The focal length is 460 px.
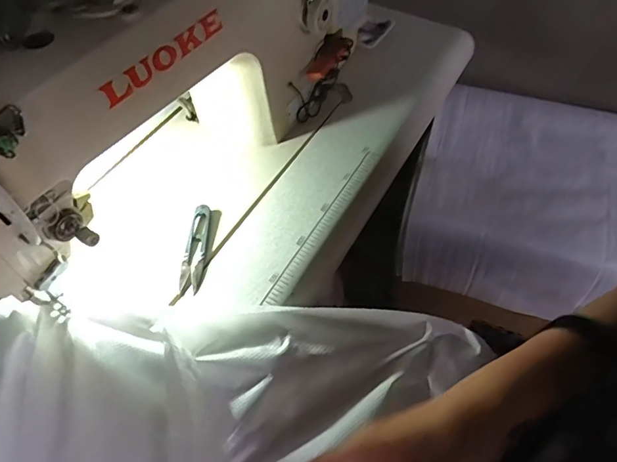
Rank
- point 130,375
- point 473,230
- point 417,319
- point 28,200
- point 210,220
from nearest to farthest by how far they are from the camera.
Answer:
point 28,200 < point 130,375 < point 417,319 < point 210,220 < point 473,230

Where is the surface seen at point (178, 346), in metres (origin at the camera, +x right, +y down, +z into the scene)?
(-0.110, 0.099, 0.400)

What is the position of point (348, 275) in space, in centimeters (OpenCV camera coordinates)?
(9.9, 10.8, 111.6)

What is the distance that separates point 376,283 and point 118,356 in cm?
77.2

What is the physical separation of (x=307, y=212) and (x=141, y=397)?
24.4cm

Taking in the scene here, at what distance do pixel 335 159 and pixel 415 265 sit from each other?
0.369 meters

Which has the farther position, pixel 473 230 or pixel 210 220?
pixel 473 230

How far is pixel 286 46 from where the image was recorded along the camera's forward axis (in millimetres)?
535

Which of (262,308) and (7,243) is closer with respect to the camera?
(7,243)

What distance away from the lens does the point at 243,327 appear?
0.426 meters

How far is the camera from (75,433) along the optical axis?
364 mm

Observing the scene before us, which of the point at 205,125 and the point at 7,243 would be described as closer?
the point at 7,243

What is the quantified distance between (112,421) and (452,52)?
2.353ft

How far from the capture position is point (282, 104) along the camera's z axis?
55.5 cm

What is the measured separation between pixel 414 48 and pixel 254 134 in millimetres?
372

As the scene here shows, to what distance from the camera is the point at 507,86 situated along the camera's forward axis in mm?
1079

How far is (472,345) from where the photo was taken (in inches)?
17.83

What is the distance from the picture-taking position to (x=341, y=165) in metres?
0.548

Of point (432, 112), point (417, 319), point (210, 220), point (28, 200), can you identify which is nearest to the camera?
point (28, 200)

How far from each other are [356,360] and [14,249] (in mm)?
290

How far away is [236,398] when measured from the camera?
0.392 metres

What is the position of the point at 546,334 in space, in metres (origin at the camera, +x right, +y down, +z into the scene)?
(0.186, 0.081, 0.348)

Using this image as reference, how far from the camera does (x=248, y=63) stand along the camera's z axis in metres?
0.472
